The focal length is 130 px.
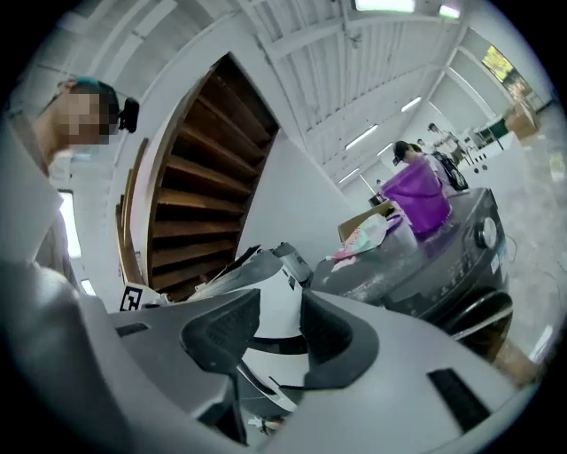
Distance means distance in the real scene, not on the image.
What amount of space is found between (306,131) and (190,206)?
7.560 feet

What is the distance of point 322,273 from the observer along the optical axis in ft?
1.788

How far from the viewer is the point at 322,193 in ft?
5.296

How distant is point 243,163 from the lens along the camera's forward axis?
1.478 m

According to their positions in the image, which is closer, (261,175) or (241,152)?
(241,152)

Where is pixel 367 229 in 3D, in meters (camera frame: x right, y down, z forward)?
(0.297, 0.011, 0.441)

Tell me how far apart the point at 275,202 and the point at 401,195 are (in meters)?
1.553

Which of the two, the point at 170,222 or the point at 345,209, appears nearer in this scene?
the point at 170,222

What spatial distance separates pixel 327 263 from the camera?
64.1 centimetres

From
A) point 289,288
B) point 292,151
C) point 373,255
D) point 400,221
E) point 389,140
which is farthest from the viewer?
point 389,140

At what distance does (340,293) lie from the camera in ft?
1.005

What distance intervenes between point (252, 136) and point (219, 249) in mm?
1521

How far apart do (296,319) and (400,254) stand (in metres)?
0.449

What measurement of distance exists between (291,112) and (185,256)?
211.0cm

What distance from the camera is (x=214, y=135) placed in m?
1.039

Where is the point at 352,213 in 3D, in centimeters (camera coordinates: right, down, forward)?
(81.4, -15.7, 152.5)

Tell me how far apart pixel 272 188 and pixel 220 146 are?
32.64 inches

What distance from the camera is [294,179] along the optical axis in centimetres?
169.9

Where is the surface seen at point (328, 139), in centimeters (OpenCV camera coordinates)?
(96.4, -192.8, 261.8)

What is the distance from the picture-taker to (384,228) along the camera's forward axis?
45.7 centimetres

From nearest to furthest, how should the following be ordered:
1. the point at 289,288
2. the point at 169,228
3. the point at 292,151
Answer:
the point at 289,288, the point at 169,228, the point at 292,151

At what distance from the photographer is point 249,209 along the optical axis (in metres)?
1.847

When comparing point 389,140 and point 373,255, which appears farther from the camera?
point 389,140
